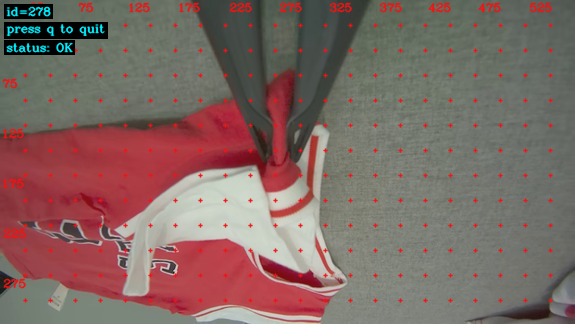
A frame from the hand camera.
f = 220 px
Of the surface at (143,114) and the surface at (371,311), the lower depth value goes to the surface at (143,114).
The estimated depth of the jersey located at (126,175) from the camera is 142mm.
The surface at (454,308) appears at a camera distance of 201mm.
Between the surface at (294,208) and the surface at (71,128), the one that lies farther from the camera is the surface at (71,128).
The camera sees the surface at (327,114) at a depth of 109mm.
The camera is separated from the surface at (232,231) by 129mm.
